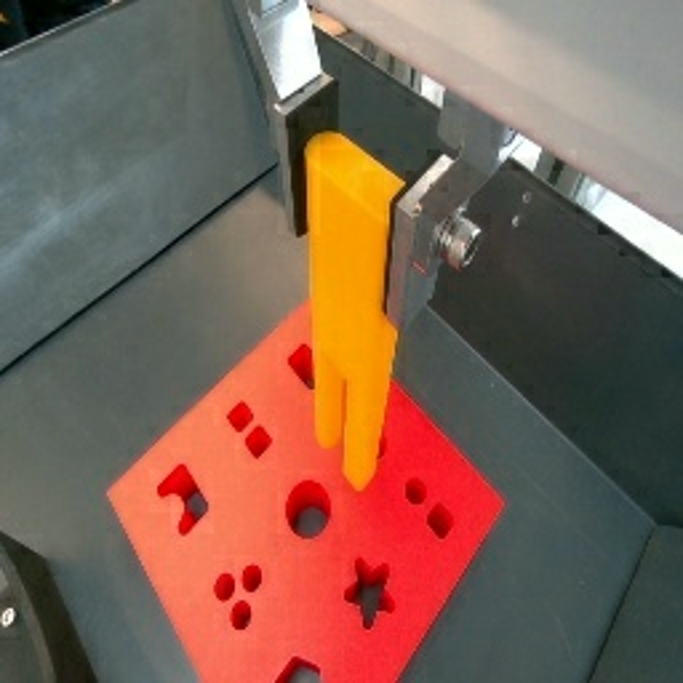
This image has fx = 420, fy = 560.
> Quick one: depth of the spot at 436,436?
0.363 metres
> is the spot at 510,452 more distant from the lens than the spot at 318,604
Yes
> Checking: how far is the block located at 294,566 from my camera right now?
0.313 metres
> What depth does the camera see the spot at 174,558 at?
0.315 metres
> Please tell me the depth of the spot at 617,572 as seen from the camera.
0.362 metres
> Tell me how far into the scene the spot at 366,318 sits, measured from the camera.
0.149 metres
> Estimate the camera's range to the spot at 305,310.
0.420 metres
